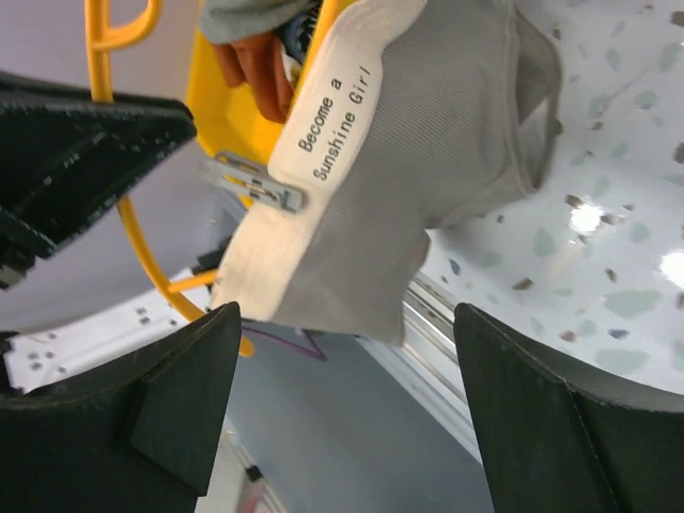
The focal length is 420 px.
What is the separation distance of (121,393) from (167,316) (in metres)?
0.368

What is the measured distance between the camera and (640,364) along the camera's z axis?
28.9 centimetres

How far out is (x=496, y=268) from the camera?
1.173ft

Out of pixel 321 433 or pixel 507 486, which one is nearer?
pixel 507 486

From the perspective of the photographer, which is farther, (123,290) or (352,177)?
(123,290)

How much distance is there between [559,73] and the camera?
29.4 cm

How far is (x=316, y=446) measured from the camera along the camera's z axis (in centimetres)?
61.7

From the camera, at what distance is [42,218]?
0.565 ft

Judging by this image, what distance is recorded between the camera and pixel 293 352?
62.0 cm

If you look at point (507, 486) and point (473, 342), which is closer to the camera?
point (507, 486)

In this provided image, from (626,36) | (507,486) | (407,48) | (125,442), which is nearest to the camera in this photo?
(125,442)

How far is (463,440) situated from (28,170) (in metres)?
0.406

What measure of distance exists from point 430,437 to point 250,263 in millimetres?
317

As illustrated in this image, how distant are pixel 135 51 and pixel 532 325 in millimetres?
561

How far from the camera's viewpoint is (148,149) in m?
0.183

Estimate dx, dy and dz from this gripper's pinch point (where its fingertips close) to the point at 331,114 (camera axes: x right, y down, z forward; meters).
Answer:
(-0.007, -0.084, 0.037)

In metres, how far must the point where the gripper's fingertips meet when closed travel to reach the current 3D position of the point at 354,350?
0.376

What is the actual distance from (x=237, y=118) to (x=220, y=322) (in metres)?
0.557

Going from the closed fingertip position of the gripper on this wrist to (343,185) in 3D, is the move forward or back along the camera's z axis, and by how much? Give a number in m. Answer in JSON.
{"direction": "forward", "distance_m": 0.055}

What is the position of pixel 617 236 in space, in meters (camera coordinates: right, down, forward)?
(0.183, -0.018, 0.286)

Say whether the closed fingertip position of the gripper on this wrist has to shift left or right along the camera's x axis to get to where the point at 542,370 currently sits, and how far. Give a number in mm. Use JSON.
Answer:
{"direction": "right", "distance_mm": 40}

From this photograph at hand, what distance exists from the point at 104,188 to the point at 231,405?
0.731 metres

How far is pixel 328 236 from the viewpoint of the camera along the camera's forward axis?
0.219m

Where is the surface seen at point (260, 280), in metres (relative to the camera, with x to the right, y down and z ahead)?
(-0.049, 0.010, 0.231)

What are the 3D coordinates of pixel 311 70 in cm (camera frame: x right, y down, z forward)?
(-1.7, -8.3, 18.0)

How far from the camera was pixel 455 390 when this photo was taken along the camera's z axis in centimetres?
41.0

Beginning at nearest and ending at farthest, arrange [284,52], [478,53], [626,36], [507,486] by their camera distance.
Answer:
[507,486], [478,53], [626,36], [284,52]
